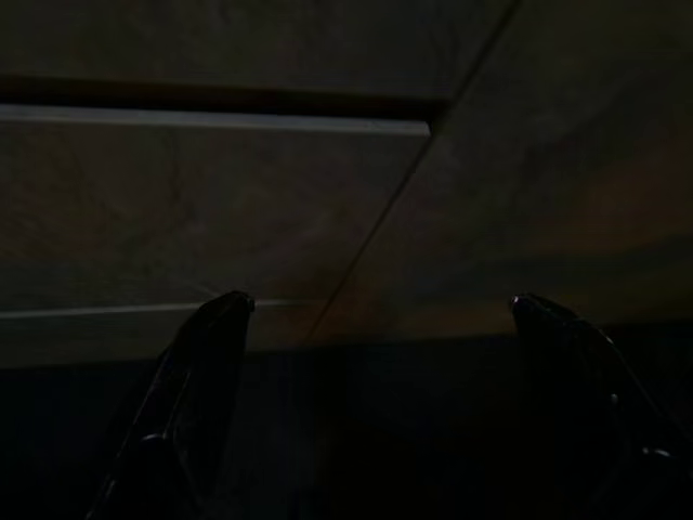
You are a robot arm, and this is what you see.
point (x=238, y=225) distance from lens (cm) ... 25.0
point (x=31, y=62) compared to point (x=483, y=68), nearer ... point (x=31, y=62)
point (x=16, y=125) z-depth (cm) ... 15.7
